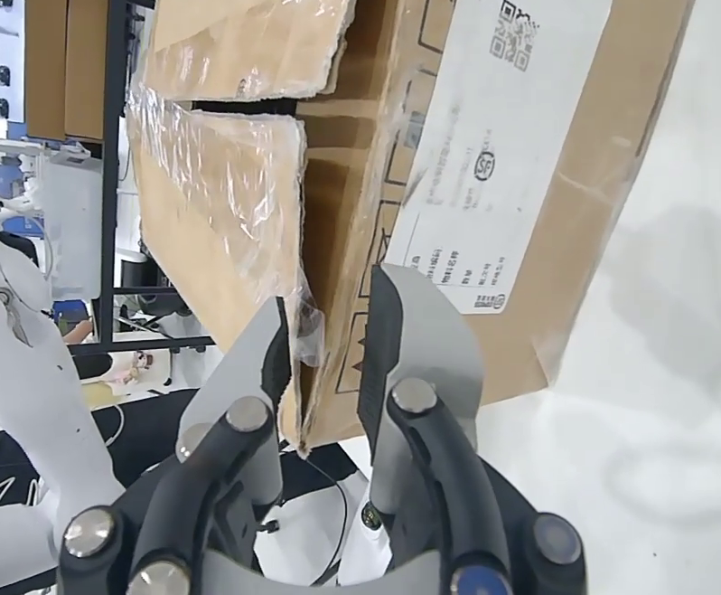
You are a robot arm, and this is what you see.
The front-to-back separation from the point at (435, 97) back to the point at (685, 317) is 7.2 centimeters.
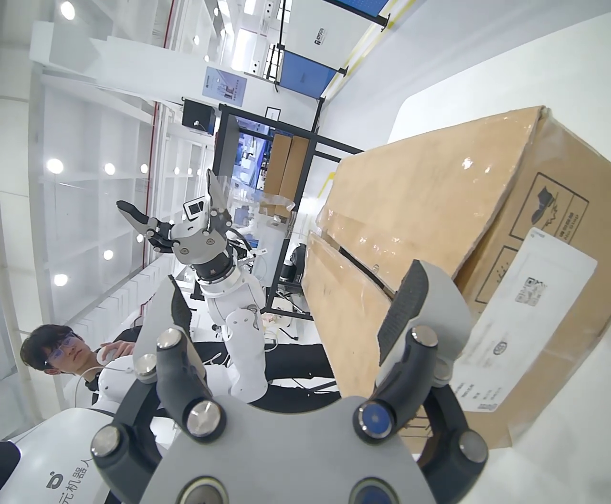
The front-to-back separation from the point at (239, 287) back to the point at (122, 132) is 386.2 centimeters.
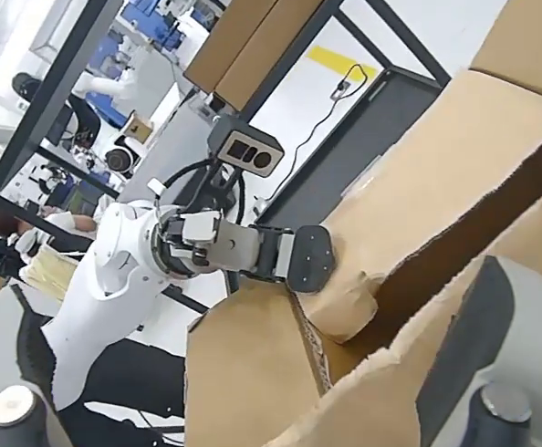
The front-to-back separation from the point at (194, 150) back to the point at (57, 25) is 316.8 centimeters.
